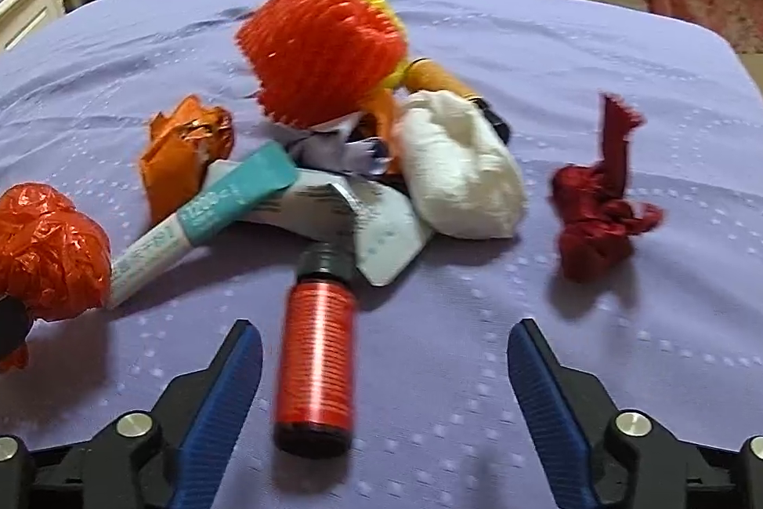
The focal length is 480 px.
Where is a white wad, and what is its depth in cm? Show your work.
Position in the image: (464, 174)
Opposite edges: (403, 177), (512, 156)
Size in pixels = √((512 - 403)² + (177 - 156)²) = 111 px
Real size ≈ 4.4 cm
Depth = focal length × real size / size in pixels = 480 × 4.4 / 111 = 19.0 cm
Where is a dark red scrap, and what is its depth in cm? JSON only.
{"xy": [601, 209], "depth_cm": 17.5}
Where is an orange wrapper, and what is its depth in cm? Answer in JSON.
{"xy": [182, 150], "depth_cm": 18.6}
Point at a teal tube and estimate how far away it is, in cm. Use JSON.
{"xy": [205, 217], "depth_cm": 17.5}
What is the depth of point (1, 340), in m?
0.109
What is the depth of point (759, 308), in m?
0.147
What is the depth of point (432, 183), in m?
0.179
